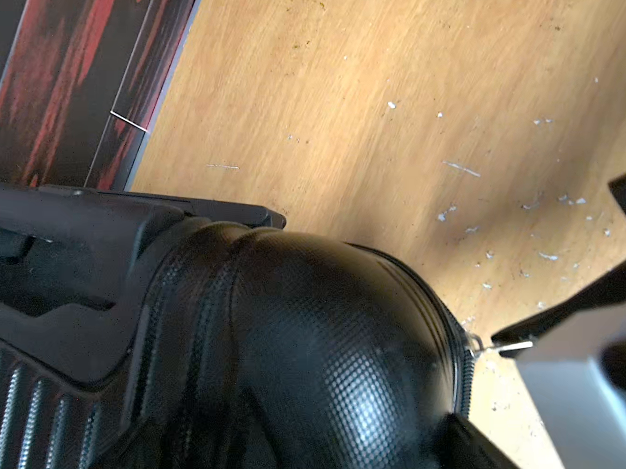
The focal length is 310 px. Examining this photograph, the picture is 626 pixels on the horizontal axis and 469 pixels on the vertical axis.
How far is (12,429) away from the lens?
0.118 meters

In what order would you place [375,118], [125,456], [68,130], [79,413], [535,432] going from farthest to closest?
[68,130] > [375,118] > [535,432] > [79,413] > [125,456]

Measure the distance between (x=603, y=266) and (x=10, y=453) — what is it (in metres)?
0.354

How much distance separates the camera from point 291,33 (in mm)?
354

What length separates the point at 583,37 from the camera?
0.857 feet

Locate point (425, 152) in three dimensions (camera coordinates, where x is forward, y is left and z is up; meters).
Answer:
(0.288, -0.097, 0.067)

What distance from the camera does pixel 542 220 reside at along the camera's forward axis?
253mm

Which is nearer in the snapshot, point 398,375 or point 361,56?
point 398,375

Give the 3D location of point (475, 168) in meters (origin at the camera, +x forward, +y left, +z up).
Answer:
(0.273, -0.132, 0.050)

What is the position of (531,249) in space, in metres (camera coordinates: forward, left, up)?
(0.252, -0.164, -0.011)

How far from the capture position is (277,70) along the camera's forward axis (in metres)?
0.354

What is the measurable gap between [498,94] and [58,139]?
1.539 feet

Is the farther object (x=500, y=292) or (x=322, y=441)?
(x=500, y=292)

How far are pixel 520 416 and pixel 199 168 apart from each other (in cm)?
37.5

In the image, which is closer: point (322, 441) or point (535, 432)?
point (322, 441)

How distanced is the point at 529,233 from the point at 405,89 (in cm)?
15.4

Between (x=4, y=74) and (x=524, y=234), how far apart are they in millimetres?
503

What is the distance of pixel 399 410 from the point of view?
78 mm

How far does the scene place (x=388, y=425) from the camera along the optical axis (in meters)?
0.076

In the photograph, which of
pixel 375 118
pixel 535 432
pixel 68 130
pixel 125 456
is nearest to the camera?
pixel 125 456

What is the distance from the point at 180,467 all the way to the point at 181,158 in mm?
359

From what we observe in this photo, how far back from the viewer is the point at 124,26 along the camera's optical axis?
0.385 metres

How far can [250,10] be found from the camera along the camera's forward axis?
0.379 m
